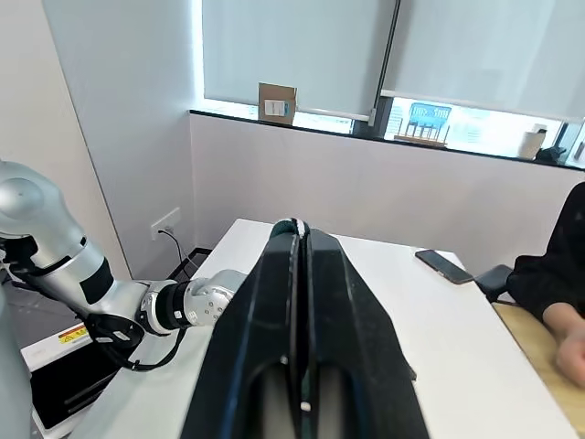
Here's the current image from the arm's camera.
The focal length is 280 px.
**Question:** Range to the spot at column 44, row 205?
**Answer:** Its depth is about 26.7 cm.

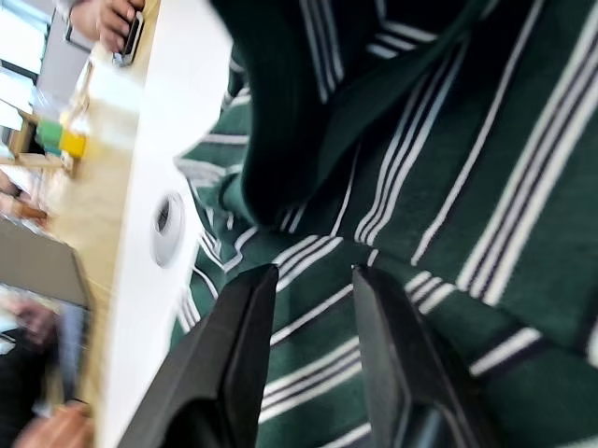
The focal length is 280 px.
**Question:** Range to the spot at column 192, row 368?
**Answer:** Its depth is about 5.8 cm.

